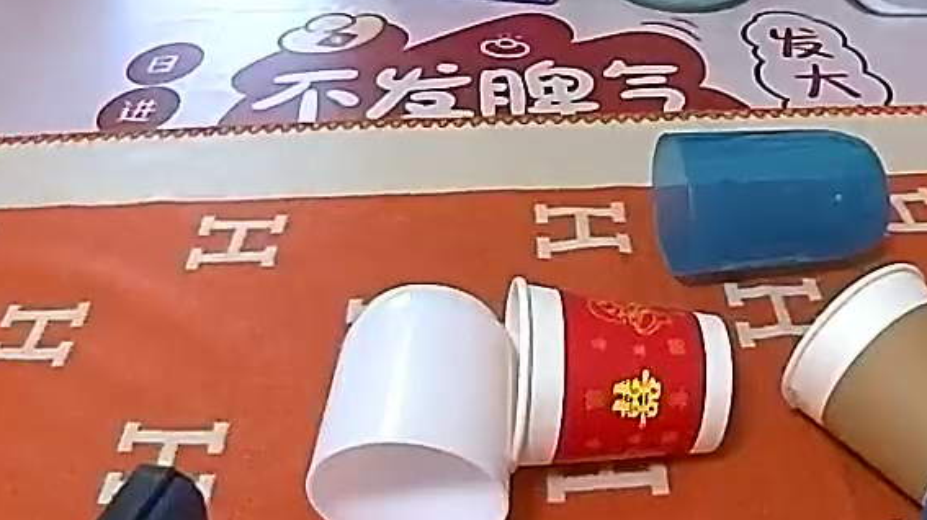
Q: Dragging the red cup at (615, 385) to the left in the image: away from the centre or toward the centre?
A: toward the centre
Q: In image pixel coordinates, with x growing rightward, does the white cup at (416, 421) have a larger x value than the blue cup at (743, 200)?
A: no
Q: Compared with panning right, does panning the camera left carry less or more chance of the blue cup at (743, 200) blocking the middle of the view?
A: less
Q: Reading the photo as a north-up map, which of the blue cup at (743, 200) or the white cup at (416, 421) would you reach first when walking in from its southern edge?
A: the white cup
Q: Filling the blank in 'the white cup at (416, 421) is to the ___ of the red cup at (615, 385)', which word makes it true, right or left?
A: left
